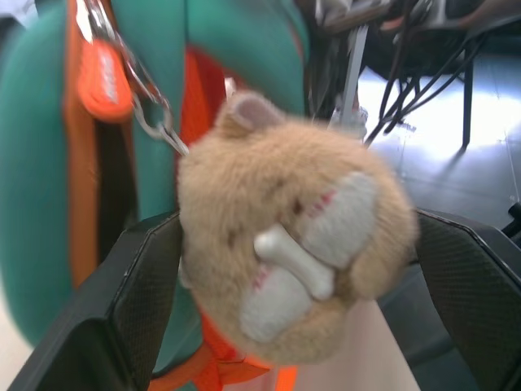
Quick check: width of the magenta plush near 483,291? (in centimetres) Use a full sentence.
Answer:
I can't answer that: there isn't a magenta plush in the photo.
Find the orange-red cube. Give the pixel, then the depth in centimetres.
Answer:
The camera can't see the orange-red cube from here.
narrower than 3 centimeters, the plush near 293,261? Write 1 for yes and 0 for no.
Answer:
0
